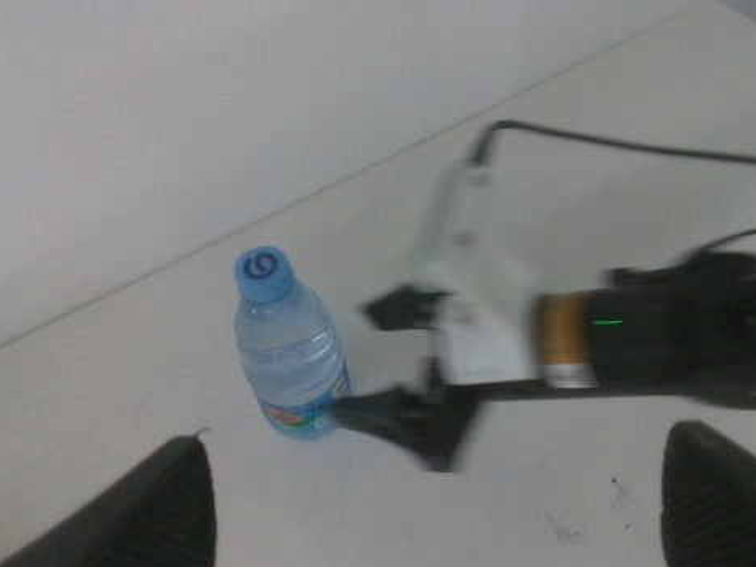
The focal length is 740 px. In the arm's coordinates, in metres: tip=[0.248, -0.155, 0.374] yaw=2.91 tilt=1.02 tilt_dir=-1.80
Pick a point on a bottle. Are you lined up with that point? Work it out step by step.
Bottle: at (289, 352)
Spot straight below the gripper: below the image
Error right in the image ≈ -0.081 m
Error up in the image ≈ 0.188 m
Image right, in the arm's axes = (cos(yaw), sin(yaw)) = (cos(2.91), sin(2.91)) = (-0.973, 0.230)
Image up, in the arm's axes = (-sin(yaw), cos(yaw)) = (-0.230, -0.973)
Move = error right × image right + error up × image up = -0.081 × (-0.973, 0.230) + 0.188 × (-0.230, -0.973) = (0.036, -0.202) m
Target = tip + move = (0.248, -0.155) + (0.036, -0.202) = (0.284, -0.357) m
Distance to move = √(0.036² + (-0.202)²) = 0.205 m
Lined up (within 0.02 m)? 0.205 ≥ 0.02, so no
